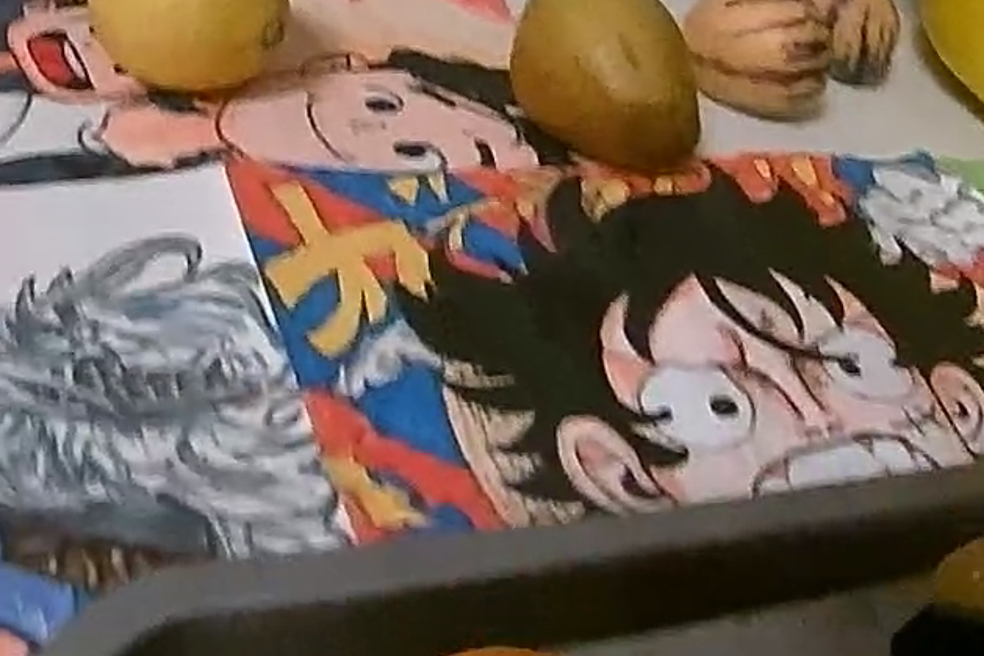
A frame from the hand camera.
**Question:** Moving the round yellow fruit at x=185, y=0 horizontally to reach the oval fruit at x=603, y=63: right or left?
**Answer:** Right.

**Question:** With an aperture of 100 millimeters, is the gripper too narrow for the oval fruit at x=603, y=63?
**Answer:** No.

